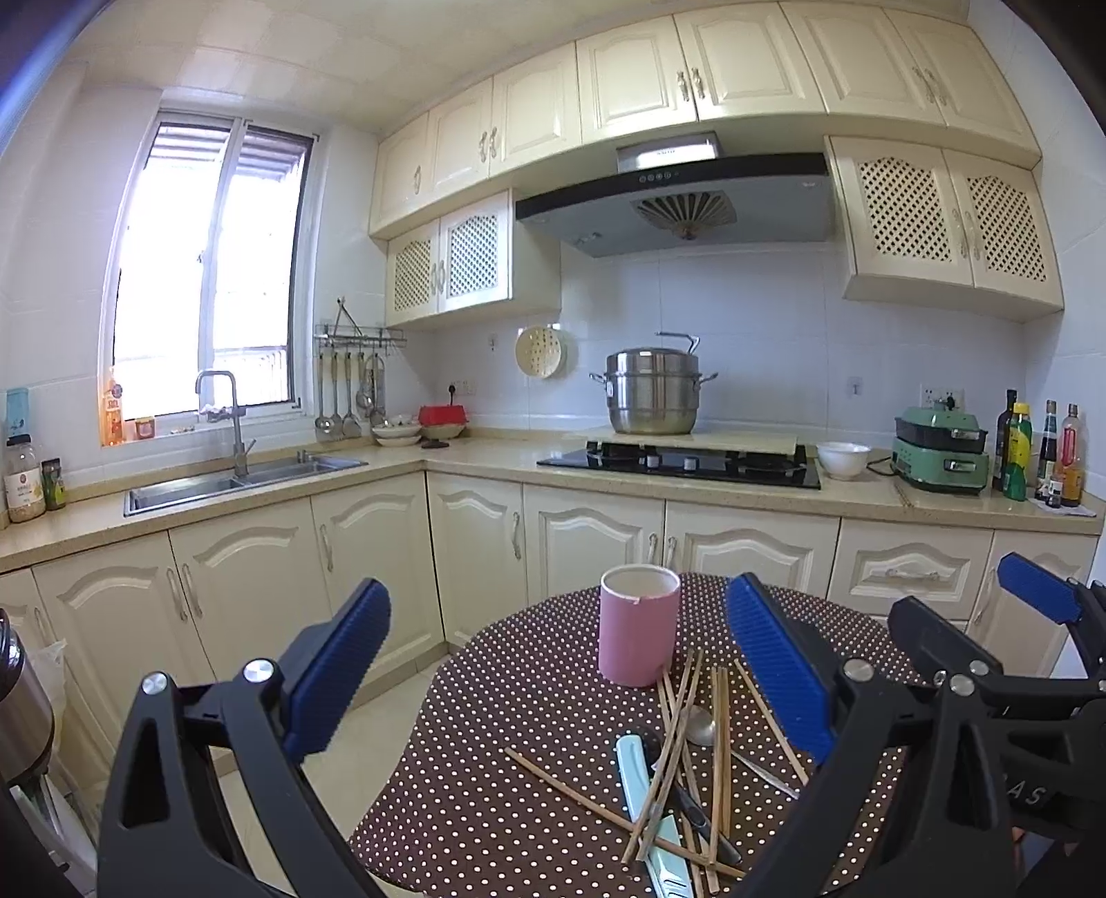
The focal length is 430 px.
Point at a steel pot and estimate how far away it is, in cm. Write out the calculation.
Location: (650, 385)
Edge pixels: (608, 413), (698, 370)
Span in pixels = √((698 − 608)² + (413 − 370)²) = 100 px
Actual span ≈ 30.5 cm
Depth = focal length × actual span ÷ span in pixels = 430 × 30.5 ÷ 100 = 131.2 cm
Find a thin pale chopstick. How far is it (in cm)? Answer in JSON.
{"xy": [612, 818], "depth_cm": 23.3}
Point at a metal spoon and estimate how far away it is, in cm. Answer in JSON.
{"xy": [700, 724], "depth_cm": 33.2}
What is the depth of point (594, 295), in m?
1.672
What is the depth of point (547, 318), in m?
1.813
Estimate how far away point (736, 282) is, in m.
1.347
